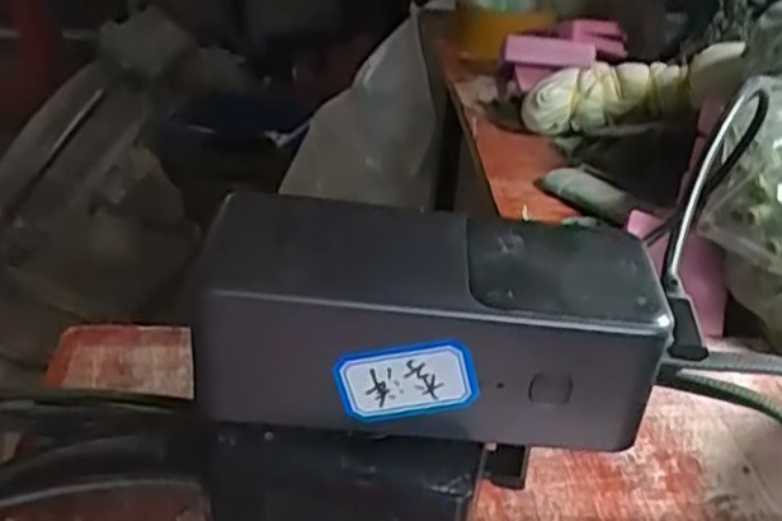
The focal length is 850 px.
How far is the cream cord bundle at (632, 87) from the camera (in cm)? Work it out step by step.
Endpoints: (520, 110), (741, 70)
Actual size ≈ 16.3 cm
Size in pixels = √((741 − 520)² + (110 − 70)²) = 225 px
Distance from the camera = focal length × actual size / size in pixels = 850 × 16.3 / 225 = 61.6 cm
